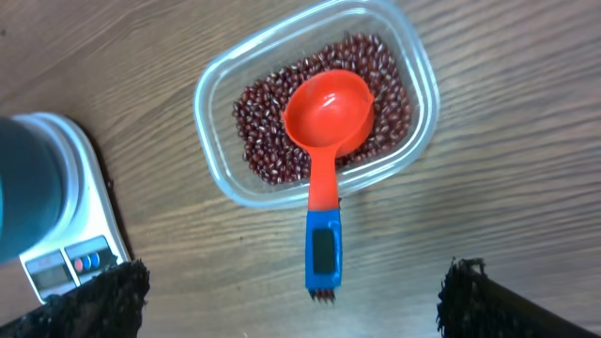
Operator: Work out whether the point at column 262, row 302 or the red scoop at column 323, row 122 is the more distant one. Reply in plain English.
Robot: The more distant is the point at column 262, row 302.
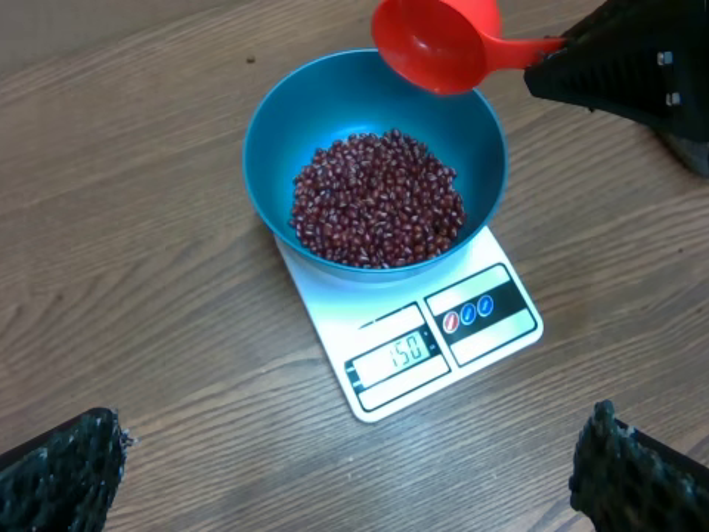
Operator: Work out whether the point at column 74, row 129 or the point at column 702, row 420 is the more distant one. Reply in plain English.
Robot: The more distant is the point at column 74, row 129.
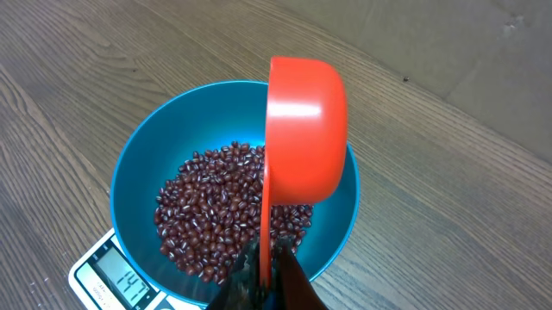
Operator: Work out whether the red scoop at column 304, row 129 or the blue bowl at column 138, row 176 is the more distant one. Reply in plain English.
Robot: The more distant is the blue bowl.
